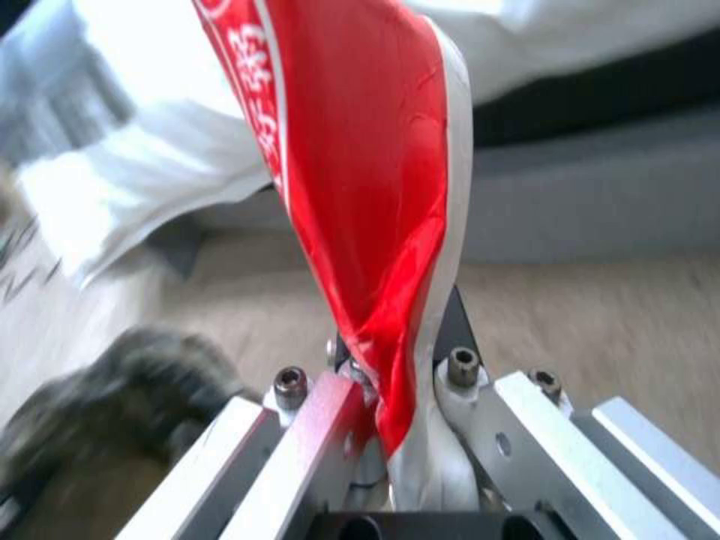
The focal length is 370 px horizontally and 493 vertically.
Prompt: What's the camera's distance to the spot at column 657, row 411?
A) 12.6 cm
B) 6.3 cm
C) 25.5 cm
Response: C

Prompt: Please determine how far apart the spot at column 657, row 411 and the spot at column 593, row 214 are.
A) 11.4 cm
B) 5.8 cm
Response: A

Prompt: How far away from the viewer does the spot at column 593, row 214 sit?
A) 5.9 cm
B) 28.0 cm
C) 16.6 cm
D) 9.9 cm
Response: B

